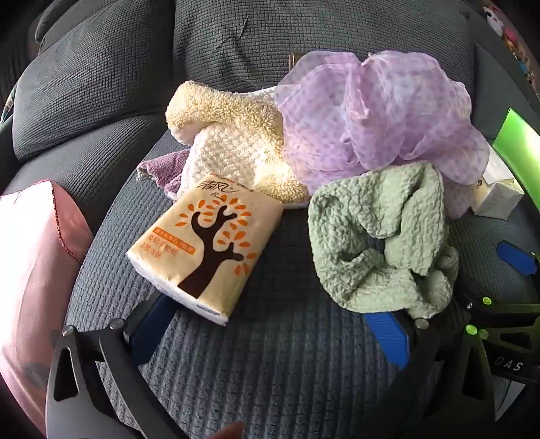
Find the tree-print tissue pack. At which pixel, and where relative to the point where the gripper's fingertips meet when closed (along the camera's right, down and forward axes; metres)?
(206, 250), offset (-0.028, -0.022, -0.043)

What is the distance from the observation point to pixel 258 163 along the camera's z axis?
0.16 m

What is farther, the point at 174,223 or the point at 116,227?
the point at 116,227

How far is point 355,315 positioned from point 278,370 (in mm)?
49

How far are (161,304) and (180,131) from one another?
0.14 meters

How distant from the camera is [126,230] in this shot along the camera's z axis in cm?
13.9

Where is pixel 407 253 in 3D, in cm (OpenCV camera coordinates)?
(5.3, 1.2, 6.7)

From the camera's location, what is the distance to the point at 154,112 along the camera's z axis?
0.988 ft

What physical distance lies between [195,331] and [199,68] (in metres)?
0.37

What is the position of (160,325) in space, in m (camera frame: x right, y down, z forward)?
(-0.051, 0.049, 0.079)

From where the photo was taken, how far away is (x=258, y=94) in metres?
0.16

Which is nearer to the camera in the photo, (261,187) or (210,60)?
(261,187)

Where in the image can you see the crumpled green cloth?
(378, 236)

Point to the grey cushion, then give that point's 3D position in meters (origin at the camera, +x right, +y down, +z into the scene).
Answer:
[287, 371], at (0.008, 0.071, 0.079)

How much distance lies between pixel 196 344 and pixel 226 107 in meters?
0.15

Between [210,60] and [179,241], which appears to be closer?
[179,241]

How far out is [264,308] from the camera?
0.10 m

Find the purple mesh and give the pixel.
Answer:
(378, 111)

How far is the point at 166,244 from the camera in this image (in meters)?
0.08

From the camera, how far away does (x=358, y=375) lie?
74mm

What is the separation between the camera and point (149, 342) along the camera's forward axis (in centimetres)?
6.7
